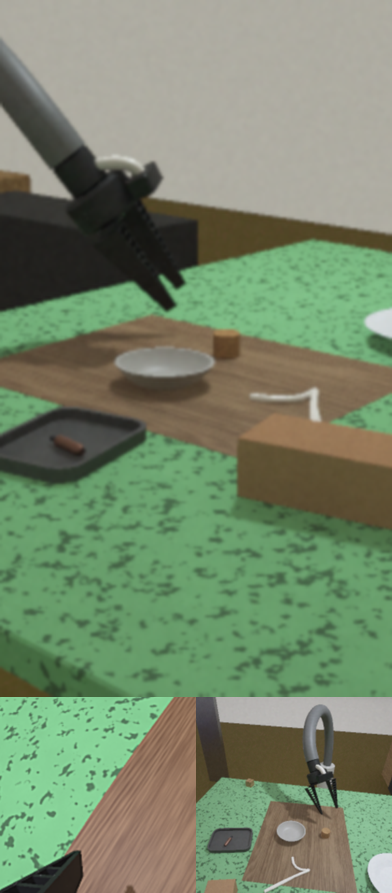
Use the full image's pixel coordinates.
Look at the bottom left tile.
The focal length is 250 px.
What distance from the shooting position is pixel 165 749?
205mm

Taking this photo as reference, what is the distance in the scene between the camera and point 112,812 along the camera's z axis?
193 mm

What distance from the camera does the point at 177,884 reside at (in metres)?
0.15

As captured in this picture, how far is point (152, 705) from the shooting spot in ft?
0.77

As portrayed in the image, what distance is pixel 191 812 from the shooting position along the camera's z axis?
0.566 ft

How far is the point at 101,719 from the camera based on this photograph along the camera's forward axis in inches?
9.67

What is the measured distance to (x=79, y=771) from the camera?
0.730 ft

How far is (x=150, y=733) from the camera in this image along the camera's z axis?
0.715 feet

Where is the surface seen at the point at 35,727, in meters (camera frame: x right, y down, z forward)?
(-0.072, -0.074, 0.273)

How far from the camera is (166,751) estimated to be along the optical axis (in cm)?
20.4
